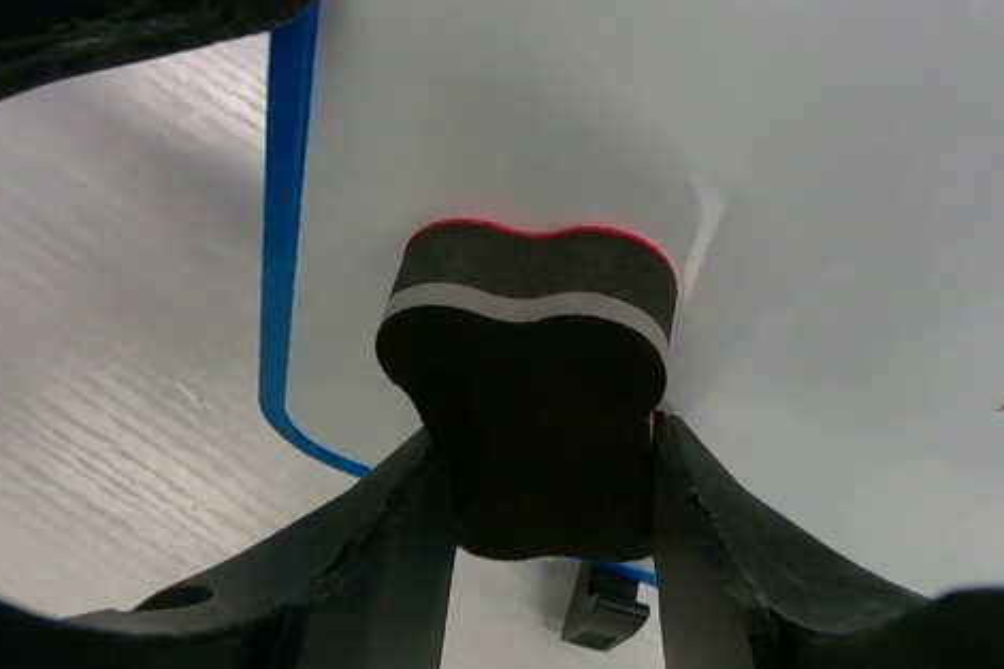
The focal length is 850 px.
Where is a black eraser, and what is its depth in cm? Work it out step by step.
Position in the image: (529, 378)
Edge pixels: (394, 384), (660, 400)
Size in pixels = √((660 − 394)² + (400 − 384)²) = 266 px
Real size ≈ 3.9 cm
Depth = focal length × real size / size in pixels = 850 × 3.9 / 266 = 12.5 cm
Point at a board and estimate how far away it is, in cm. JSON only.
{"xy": [860, 133], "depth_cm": 10.4}
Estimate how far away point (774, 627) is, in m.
0.063
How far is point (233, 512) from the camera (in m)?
0.210
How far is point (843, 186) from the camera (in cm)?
11.0
